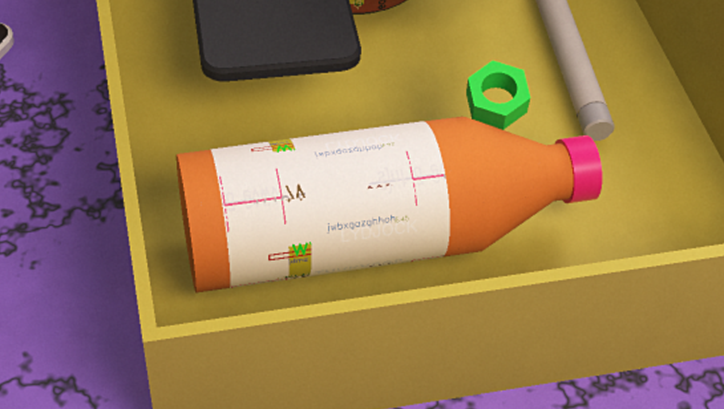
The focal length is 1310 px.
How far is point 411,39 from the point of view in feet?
2.328

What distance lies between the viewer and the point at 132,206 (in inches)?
20.83

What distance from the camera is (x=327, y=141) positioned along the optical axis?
574 mm

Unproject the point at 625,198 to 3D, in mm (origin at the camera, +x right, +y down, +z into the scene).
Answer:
(127, -3, 640)

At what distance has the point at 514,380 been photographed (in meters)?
0.564

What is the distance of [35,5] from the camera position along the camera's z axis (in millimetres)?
720

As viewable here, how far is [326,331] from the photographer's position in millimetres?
506

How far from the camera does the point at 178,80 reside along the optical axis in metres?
0.682

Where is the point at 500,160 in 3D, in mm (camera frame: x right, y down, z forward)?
(60, -19, 576)

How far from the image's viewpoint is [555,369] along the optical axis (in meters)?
0.565

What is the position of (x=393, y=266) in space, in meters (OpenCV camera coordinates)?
(0.015, 0.029, 0.607)

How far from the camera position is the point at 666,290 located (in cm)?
53.6

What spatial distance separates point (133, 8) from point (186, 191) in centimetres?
20.3
